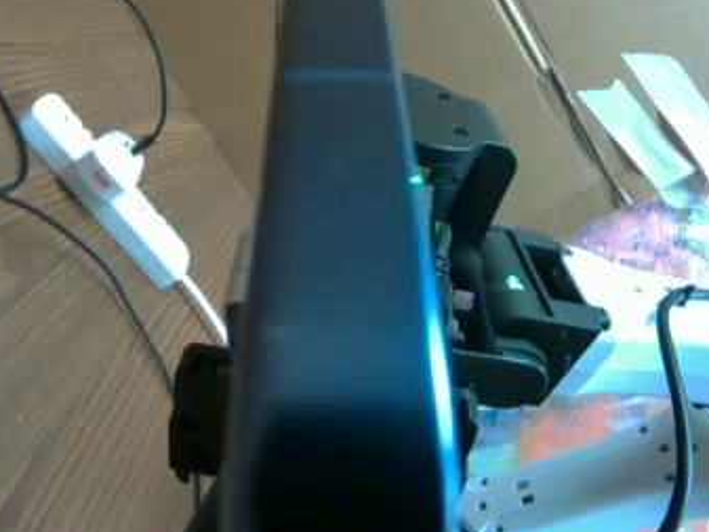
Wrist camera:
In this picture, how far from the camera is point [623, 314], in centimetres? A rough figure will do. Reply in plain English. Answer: The distance between the lens and point [623, 314] is 33 cm.
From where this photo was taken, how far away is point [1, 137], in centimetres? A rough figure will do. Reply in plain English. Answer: In camera coordinates, point [1, 137] has a depth of 53 cm.
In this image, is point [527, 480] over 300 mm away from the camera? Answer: yep
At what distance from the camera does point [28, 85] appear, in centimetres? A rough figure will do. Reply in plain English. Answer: Looking through the camera, point [28, 85] is about 61 cm away.
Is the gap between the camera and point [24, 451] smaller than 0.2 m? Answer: nope
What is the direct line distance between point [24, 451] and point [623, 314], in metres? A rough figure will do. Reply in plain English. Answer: The actual distance between point [24, 451] and point [623, 314] is close to 0.35 m.
